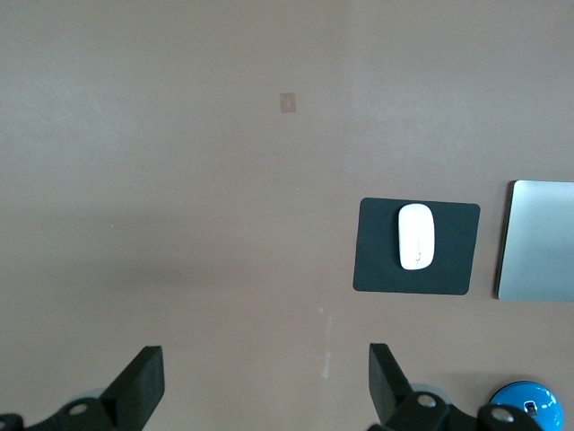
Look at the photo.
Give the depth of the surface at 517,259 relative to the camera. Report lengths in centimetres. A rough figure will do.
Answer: That's 59 centimetres.
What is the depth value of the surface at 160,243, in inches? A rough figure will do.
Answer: Maybe 23 inches.
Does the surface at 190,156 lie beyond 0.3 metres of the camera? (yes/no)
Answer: Yes.
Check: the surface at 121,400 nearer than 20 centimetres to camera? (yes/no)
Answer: Yes.
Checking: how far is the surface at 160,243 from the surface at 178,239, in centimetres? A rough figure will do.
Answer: Roughly 3 centimetres in a straight line.
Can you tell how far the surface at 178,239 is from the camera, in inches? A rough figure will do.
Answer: It's 23 inches away.
